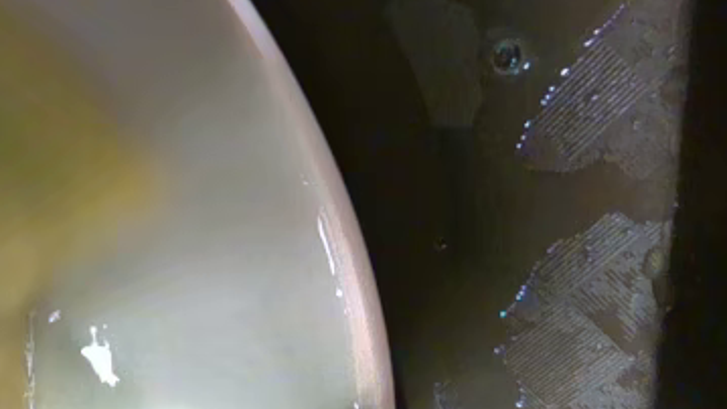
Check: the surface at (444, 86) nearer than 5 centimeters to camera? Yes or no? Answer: No
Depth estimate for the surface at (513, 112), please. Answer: ~8.2 centimeters
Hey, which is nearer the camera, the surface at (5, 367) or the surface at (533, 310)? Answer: The surface at (533, 310)
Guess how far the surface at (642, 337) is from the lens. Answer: ~8.6 centimeters
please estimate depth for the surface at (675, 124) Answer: ~7.7 centimeters
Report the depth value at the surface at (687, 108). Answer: ~7.7 centimeters
